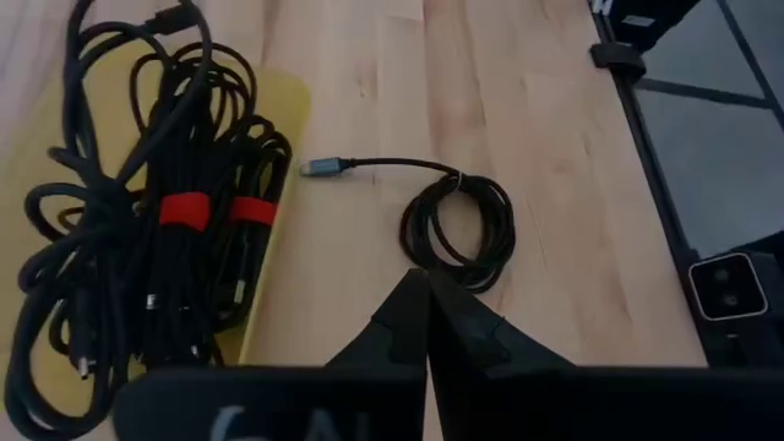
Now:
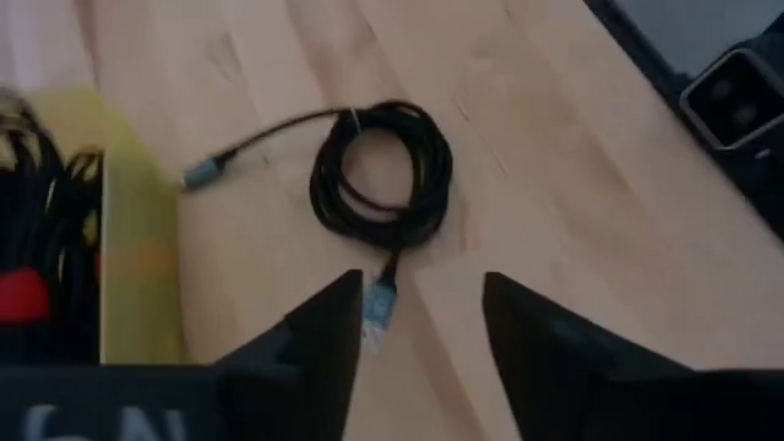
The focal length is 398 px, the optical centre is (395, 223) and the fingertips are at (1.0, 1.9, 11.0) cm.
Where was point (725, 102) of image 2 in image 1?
[721, 285]
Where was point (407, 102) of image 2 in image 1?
[498, 186]
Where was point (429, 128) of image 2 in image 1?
[508, 213]
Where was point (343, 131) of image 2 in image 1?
[446, 185]
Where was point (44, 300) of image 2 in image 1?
[206, 218]
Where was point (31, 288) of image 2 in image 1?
[202, 207]
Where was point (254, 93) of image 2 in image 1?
[382, 122]
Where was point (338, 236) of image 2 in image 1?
[412, 263]
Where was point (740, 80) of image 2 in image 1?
[735, 274]
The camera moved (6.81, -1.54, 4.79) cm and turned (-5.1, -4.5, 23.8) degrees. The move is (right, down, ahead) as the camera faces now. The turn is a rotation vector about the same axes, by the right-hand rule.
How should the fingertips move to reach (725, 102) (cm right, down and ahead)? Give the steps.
Match in image 1: (721, 285)
Lens distortion: small
Without the rotation = (721, 285) rotated by (5.1, 4.5, -23.8) degrees = (768, 100)
Disparity in x = 768 - 725 = 43 px
Pixels from centre = 768 - 395 = 373 px
Depth = (focal length * move right - pixels from centre * move ahead) / disparity = (398 * 6.81 - 373 * 4.79) / 43 = (2710.38 - 1786.67) / 43 = 923.71 / 43 = 21.5 cm
Right of the camera: about 18.1 cm
Down from the camera: about -6.6 cm
Offset = (right, down, depth) - fingertips = (18.1, -6.6, 21.5) - (1.0, 1.9, 11.0) = (17.1, -8.5, 10.5) cm
Is that point where the fingertips would close? no
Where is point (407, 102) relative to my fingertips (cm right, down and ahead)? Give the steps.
Match in image 1: (498, 186)
Lens distortion: small
Without the rotation = (498, 186) rotated by (5.1, 4.5, -23.8) degrees = (501, 103)
Disparity in x = 501 - 407 = 94 px
Pixels from centre = 501 - 395 = 106 px
Depth = (focal length * move right - pixels from centre * move ahead) / disparity = (398 * 6.81 - 106 * 4.79) / 94 = (2710.38 - 507.74) / 94 = 2202.64 / 94 = 23.4 cm
Right of the camera = (x - centre x) * depth / focal length = (407 - 395) * 23.4 / 398 = 0.7 cm
Down from the camera = (y - centre y) * depth / focal length = (102 - 223) * 23.4 / 398 = -7.1 cm
Offset = (right, down, depth) - fingertips = (0.7, -7.1, 23.4) - (1.0, 1.9, 11.0) = (-0.3, -9.0, 12.4) cm
Is that point where the fingertips would close? no
